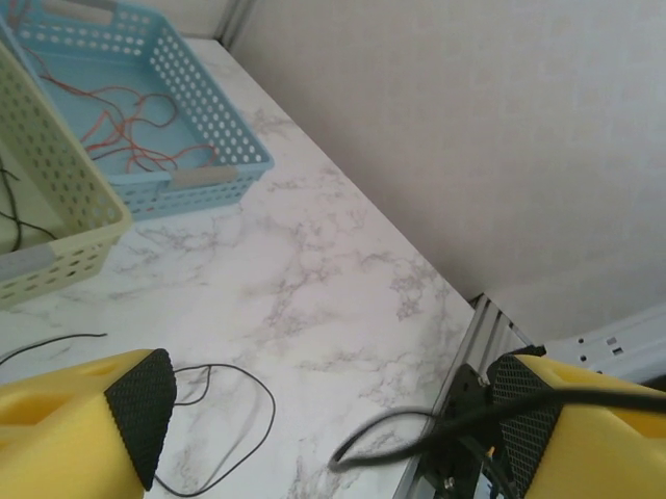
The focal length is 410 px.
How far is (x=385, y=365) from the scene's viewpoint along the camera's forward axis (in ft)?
1.646

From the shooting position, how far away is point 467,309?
69.8cm

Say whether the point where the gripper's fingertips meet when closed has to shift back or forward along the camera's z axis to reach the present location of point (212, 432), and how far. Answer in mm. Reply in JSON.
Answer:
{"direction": "forward", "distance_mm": 242}

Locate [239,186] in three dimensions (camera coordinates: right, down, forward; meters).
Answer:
(-0.109, -0.074, 0.486)

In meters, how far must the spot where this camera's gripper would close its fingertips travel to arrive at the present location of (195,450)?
0.284

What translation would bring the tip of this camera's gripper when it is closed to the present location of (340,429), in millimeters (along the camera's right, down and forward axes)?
(9, 154, 314)

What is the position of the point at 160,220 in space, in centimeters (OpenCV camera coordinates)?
(-18.6, -3.0, 44.1)

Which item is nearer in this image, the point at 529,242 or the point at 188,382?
the point at 188,382

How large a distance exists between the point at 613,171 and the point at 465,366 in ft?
1.194

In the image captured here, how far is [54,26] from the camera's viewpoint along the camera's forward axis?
1.553 feet

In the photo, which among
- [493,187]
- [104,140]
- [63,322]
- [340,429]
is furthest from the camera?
[493,187]

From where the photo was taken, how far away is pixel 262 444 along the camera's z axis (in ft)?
1.167

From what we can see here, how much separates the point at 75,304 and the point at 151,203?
11.8cm

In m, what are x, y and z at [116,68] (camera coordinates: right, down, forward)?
(-0.293, -0.246, 0.546)

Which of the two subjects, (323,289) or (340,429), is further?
(323,289)

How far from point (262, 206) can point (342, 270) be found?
0.142 metres

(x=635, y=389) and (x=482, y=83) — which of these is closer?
(x=635, y=389)

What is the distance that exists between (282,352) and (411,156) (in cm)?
46.5

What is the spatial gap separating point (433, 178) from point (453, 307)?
234mm

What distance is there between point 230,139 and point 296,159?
0.178m

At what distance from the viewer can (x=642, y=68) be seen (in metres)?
0.540

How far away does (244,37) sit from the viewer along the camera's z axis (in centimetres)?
82.7

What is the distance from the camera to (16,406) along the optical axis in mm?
69

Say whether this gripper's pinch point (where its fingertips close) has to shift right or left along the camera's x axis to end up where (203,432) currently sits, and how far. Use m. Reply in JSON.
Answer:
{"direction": "left", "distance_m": 0.107}

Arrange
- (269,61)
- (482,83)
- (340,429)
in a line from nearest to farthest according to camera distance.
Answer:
1. (340,429)
2. (482,83)
3. (269,61)

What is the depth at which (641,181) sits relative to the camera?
1.915 ft

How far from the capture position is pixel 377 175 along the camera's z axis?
31.05 inches
